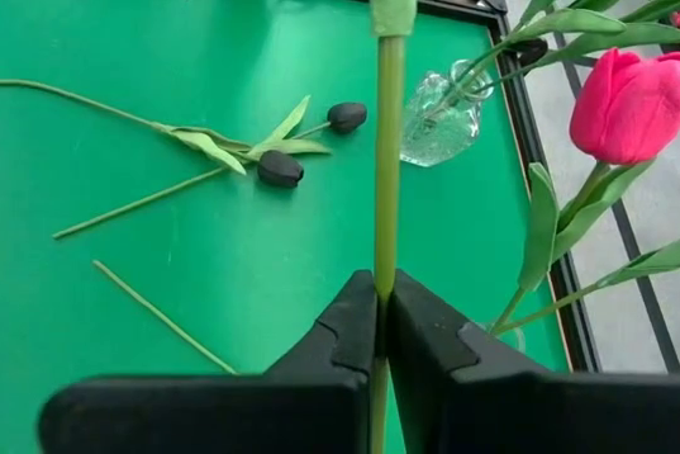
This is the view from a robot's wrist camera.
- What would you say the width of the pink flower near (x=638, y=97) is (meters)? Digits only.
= 0.041
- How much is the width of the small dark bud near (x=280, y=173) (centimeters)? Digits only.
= 4.5
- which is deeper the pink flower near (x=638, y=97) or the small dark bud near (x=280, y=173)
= small dark bud
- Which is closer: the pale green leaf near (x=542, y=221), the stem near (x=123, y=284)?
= pale green leaf
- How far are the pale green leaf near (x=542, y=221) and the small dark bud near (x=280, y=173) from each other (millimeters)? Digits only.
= 259
